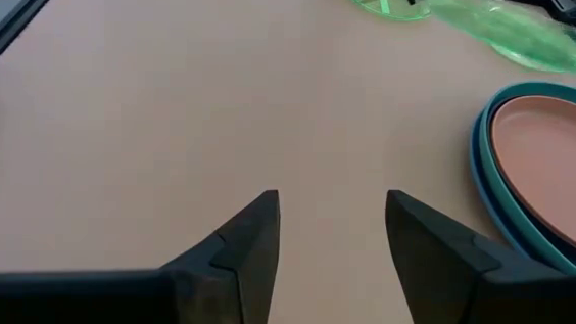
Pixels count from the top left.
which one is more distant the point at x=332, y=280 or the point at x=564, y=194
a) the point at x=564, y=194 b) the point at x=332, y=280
a
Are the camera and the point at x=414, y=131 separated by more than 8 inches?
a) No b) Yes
b
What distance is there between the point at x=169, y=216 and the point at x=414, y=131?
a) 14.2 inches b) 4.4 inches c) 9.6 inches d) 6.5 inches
c
